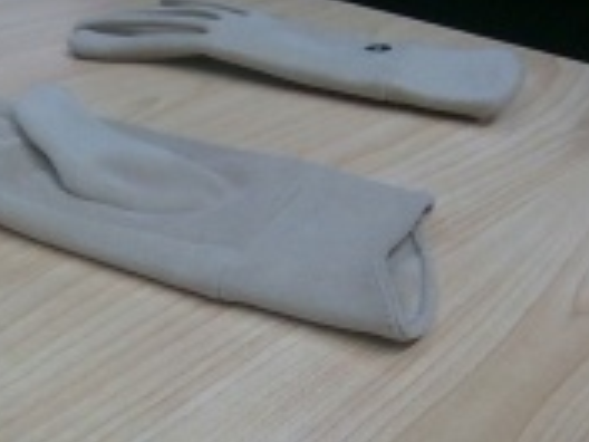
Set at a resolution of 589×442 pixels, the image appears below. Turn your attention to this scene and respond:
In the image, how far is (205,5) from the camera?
44.0cm

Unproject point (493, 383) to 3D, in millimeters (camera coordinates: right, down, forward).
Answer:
(53, 44, 195)

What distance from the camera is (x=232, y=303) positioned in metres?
0.221

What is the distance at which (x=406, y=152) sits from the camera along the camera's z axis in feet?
1.051

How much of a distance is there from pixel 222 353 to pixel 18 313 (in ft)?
0.206

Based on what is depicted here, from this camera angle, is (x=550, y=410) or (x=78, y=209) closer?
(x=550, y=410)

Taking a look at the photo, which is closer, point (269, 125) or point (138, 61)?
point (269, 125)

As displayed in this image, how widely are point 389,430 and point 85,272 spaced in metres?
0.110

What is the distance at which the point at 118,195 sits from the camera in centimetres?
26.7

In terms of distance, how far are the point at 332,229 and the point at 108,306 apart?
8.6 centimetres

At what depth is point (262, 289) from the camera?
0.721 ft

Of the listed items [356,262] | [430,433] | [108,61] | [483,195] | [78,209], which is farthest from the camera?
[108,61]

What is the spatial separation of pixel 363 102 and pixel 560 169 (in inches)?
4.06

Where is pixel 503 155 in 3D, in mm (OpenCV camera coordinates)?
(91, -28, 323)

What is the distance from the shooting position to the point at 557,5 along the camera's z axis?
54.9 cm

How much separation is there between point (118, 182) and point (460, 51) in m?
0.213

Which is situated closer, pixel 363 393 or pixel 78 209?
pixel 363 393

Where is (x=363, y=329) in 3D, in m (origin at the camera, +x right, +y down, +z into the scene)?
(0.019, 0.031, 0.207)

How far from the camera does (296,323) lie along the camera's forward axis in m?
0.213

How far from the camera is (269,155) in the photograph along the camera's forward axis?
11.59 inches

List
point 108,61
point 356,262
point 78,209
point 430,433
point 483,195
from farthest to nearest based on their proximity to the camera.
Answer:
point 108,61 > point 483,195 > point 78,209 > point 356,262 > point 430,433

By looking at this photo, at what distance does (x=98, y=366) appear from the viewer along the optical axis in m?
0.191

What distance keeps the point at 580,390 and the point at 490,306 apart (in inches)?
1.56
